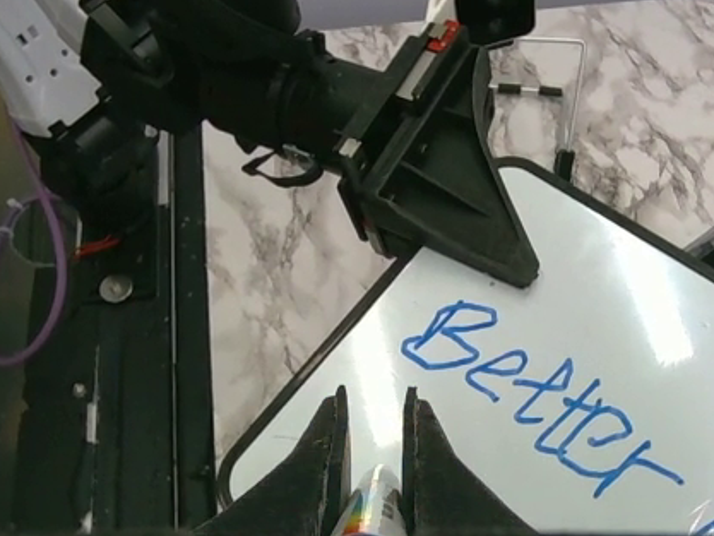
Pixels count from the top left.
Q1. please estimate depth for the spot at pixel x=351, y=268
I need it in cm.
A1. It's about 64.8 cm away.

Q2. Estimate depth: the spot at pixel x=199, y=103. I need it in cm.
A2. Roughly 38.4 cm.

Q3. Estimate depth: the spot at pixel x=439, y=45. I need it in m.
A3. Around 0.321 m.

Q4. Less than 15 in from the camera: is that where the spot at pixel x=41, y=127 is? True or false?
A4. False.

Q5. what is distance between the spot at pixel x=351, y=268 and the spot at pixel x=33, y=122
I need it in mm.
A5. 286 mm or so.

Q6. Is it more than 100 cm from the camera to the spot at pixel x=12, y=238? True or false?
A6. False.

